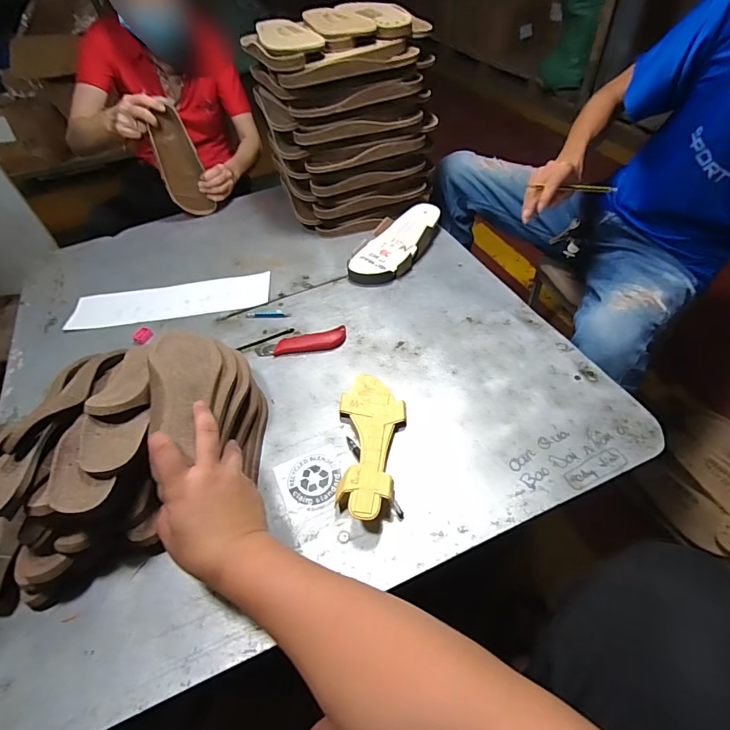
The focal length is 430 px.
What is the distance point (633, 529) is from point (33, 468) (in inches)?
40.34

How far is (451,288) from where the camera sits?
2.655 feet

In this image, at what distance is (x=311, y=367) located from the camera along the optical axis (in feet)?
2.299

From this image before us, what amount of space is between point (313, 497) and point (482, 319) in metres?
0.419

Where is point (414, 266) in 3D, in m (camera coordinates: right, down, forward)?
(0.101, -0.199, 0.865)

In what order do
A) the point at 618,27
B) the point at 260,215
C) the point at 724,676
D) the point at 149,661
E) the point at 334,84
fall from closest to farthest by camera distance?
the point at 724,676
the point at 149,661
the point at 334,84
the point at 260,215
the point at 618,27

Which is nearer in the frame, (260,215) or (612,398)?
(612,398)

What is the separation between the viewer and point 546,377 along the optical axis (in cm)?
64.8

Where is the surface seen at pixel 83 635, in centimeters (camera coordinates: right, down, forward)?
(-31.1, 29.9, 47.0)

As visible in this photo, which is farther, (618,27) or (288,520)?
(618,27)

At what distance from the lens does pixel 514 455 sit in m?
0.565

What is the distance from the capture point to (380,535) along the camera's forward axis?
1.679 feet

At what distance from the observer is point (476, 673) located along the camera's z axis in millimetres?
273

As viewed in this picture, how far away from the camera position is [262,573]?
38.7cm

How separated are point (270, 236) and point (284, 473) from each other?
0.576 meters

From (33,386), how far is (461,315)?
2.498 feet

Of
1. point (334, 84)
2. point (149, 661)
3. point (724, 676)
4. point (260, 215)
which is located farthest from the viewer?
point (260, 215)

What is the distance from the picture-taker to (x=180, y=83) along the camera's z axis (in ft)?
3.851

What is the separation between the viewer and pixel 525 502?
0.521 meters

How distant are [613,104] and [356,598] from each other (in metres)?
0.968

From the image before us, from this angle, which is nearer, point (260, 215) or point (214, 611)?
point (214, 611)

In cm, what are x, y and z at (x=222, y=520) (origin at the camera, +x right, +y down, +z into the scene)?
(-14.0, 15.2, 41.6)

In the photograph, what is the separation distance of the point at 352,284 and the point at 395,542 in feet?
1.656
